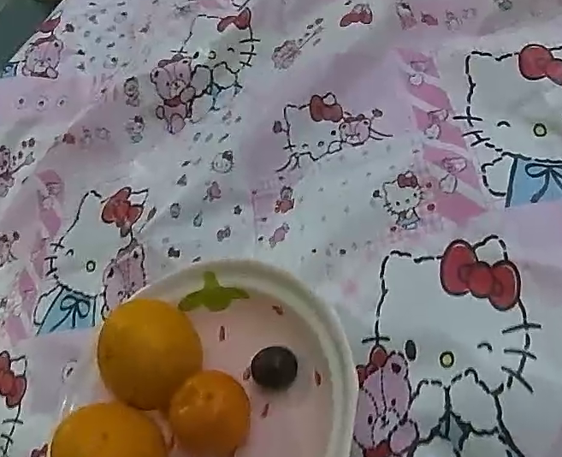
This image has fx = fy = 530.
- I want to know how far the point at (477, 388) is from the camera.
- Roughly 21.0 cm.
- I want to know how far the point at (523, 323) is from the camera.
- Roughly 22.0 cm.
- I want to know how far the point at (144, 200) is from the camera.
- Roughly 39.5 cm.
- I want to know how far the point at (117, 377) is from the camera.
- Roughly 27.1 cm.
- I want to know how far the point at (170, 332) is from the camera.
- Roughly 27.7 cm.
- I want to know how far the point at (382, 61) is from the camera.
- Roughly 37.1 cm.
